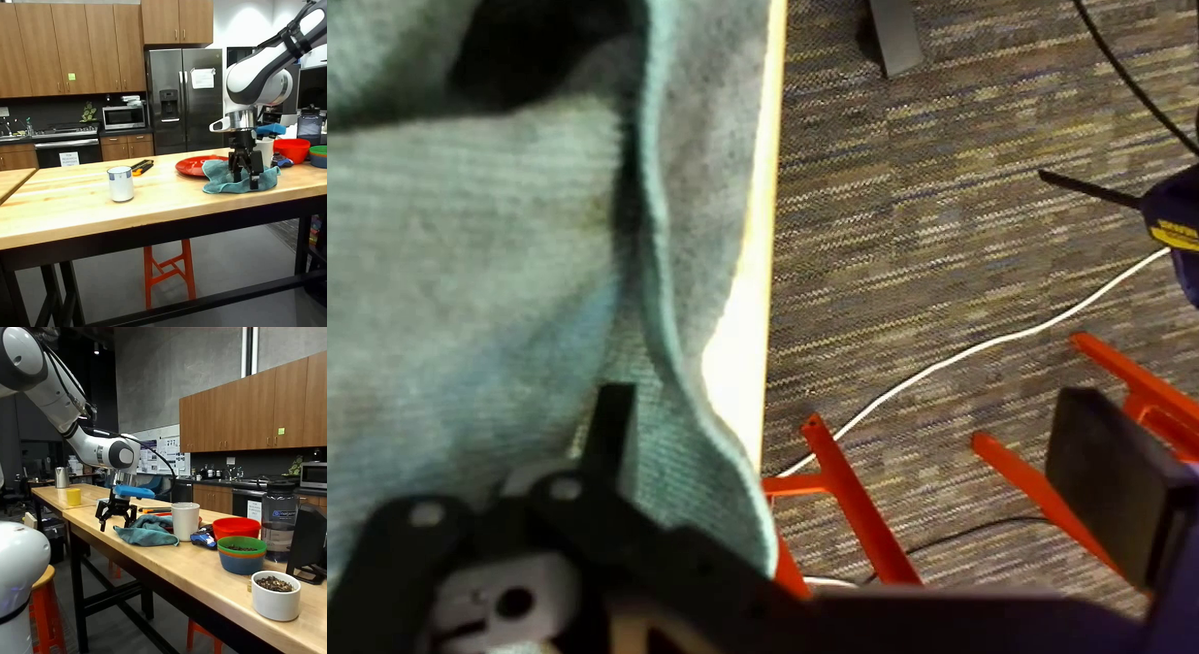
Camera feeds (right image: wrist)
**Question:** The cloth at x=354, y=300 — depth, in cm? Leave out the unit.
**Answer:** 8.6

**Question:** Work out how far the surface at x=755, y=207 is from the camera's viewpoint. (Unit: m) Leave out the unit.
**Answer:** 0.162

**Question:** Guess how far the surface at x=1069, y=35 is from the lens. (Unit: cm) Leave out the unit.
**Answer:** 132.8

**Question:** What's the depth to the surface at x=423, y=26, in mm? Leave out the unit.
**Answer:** 92

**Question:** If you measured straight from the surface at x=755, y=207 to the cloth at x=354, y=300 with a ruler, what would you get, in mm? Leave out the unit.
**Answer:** 92

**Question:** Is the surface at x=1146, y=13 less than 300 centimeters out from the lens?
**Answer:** Yes

